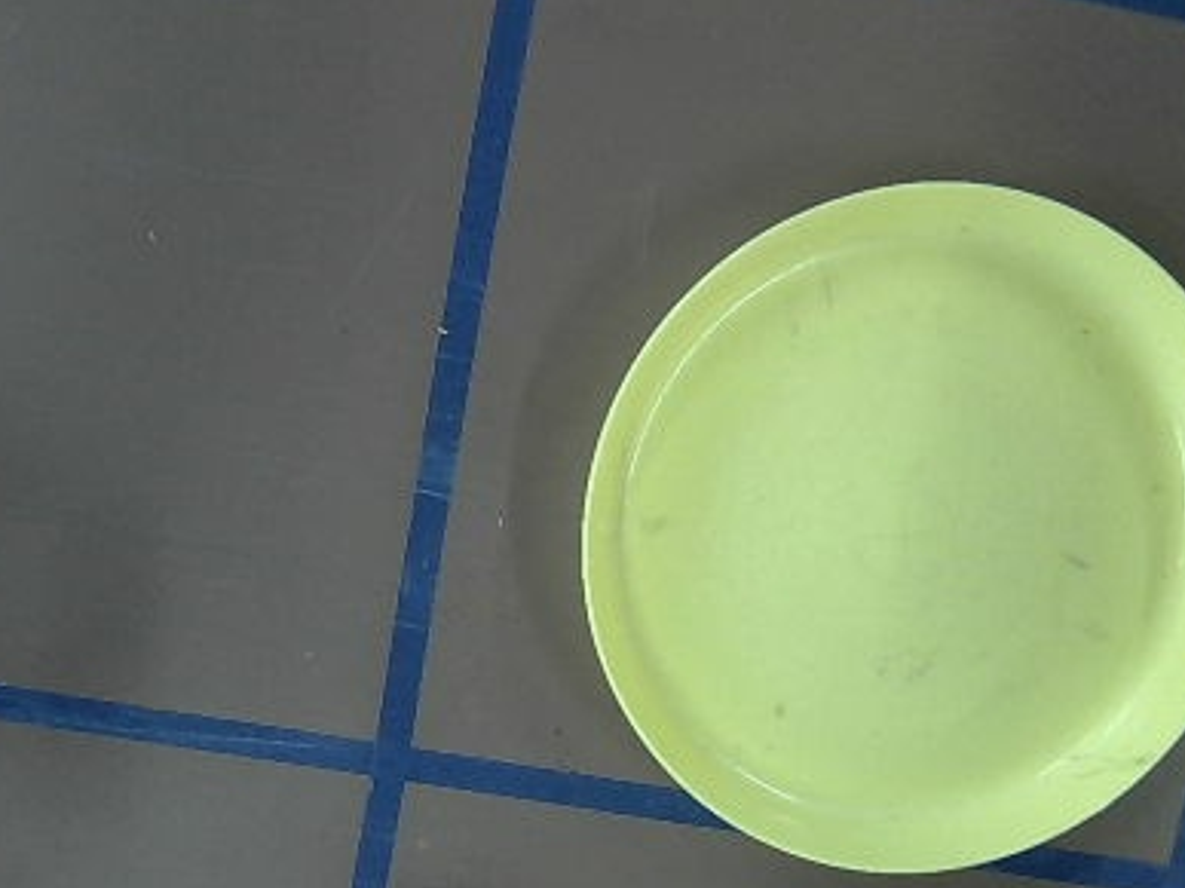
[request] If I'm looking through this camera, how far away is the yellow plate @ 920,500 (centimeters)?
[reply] Depth: 38.6 centimeters.
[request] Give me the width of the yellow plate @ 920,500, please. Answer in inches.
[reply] About 7.2 inches, judging by the image.
